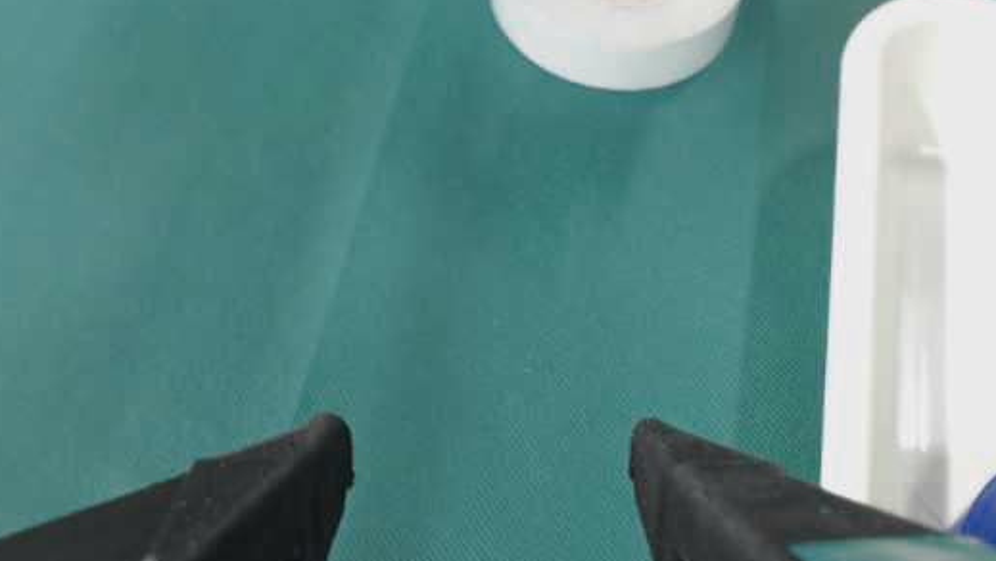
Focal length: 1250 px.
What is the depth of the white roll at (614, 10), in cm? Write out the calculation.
Physical size ≈ 7.0 cm
Edges: (494, 10), (735, 10)
Apparent size = 735 − 494 = 241 px
Distance = focal length × physical size / apparent size = 1250 × 7.0 / 241 = 36.3 cm
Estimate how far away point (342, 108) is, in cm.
35.4
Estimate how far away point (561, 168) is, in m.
0.348
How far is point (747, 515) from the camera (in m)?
0.105
